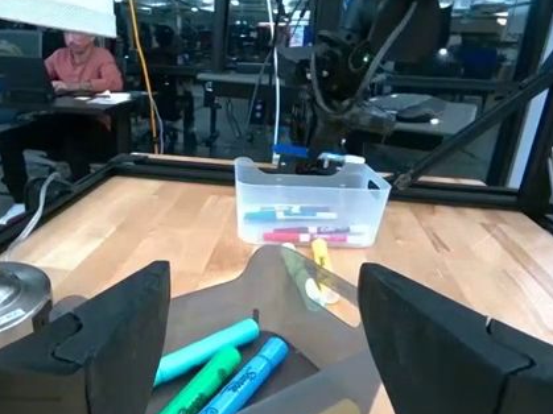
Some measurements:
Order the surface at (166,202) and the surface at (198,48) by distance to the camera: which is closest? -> the surface at (166,202)
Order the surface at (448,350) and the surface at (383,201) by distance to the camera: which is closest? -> the surface at (448,350)
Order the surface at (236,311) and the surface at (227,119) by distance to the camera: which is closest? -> the surface at (236,311)
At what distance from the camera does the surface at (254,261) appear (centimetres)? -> roughly 36.4 cm
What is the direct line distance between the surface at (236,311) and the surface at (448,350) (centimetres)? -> roughly 31.2 cm
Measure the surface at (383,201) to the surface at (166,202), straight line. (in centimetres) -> roughly 31.8 cm
